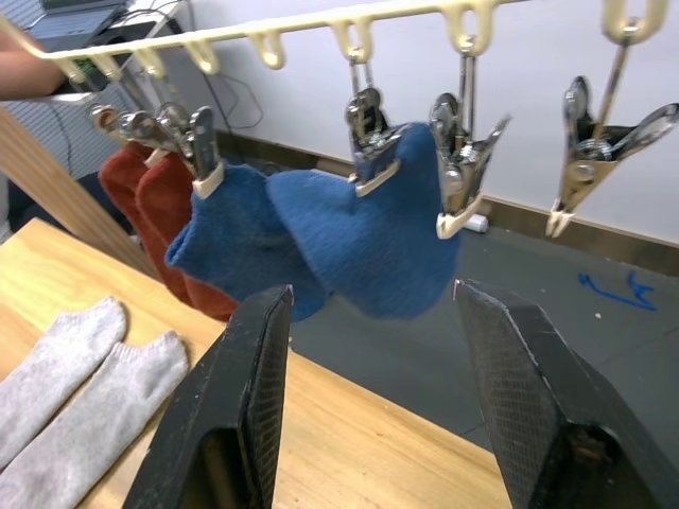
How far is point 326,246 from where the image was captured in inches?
8.91

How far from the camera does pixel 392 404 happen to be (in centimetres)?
33.4

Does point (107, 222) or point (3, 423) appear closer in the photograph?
point (3, 423)

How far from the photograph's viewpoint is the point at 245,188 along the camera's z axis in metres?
0.263

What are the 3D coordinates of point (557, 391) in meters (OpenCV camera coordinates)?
(0.032, 0.020, 0.061)

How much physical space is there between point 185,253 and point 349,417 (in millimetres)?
182

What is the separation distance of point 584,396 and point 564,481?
13mm

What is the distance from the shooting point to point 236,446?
0.060 meters

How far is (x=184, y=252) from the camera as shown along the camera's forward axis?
269mm

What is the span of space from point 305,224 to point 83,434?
0.301 meters

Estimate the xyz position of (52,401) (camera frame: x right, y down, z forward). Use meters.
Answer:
(-0.272, 0.139, 0.385)

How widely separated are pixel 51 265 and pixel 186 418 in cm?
56.8

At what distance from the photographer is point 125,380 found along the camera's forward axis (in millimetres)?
373

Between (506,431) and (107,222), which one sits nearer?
(506,431)

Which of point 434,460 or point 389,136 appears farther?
point 434,460

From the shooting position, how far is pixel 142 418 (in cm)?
35.5

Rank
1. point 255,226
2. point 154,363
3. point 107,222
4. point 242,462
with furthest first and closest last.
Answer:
point 107,222 > point 154,363 > point 255,226 > point 242,462

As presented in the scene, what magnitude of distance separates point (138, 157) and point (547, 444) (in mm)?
283

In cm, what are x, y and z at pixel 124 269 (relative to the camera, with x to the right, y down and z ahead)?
(-25.1, 1.9, 47.9)

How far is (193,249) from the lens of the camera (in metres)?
0.271

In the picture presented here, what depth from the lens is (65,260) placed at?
51.5 centimetres

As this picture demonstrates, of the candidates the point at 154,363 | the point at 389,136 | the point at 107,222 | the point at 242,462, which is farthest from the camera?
the point at 107,222

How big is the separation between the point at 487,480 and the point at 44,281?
0.525 m
